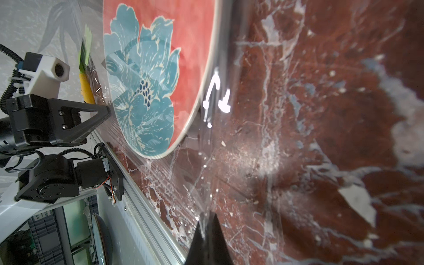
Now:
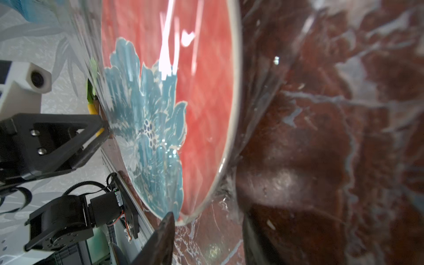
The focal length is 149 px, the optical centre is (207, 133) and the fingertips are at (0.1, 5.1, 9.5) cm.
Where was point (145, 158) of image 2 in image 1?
[139, 116]
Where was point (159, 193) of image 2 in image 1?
[152, 139]
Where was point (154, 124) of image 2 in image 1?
[149, 81]
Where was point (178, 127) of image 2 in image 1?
[172, 74]
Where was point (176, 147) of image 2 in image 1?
[169, 94]
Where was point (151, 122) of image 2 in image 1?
[147, 79]
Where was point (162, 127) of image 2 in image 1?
[157, 80]
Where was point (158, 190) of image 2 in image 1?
[151, 137]
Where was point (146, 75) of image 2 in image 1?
[144, 35]
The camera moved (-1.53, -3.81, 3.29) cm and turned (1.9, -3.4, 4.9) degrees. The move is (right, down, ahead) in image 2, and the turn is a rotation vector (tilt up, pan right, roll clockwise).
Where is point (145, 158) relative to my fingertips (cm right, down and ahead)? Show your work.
Match in image 1: (139, 116)
Lens distortion: small, but non-square pixels can throw off triangulation
Depth by eye ≈ 16.7 cm
Right of the camera ≈ -7.0 cm
Down from the camera ≈ 2.6 cm
From the fingertips = (right, down, depth) - fingertips = (-7.0, 2.6, 16.7) - (0.1, 5.1, 9.5) = (-7.1, -2.5, 7.2) cm
Between the fingers? no
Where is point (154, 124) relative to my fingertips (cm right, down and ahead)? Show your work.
Match in image 1: (149, 81)
Lens distortion: small, but non-square pixels can throw off triangulation
Depth by eye ≈ 14.2 cm
Right of the camera = (x - centre x) × depth / focal length = (154 - 207) × 14.2 / 149 = -5.1 cm
Down from the camera = (y - centre y) × depth / focal length = (124 - 133) × 14.2 / 149 = -0.9 cm
From the fingertips = (right, down, depth) - fingertips = (-5.1, -0.9, 14.2) - (0.1, 5.1, 9.5) = (-5.2, -6.0, 4.7) cm
Between the fingers? no
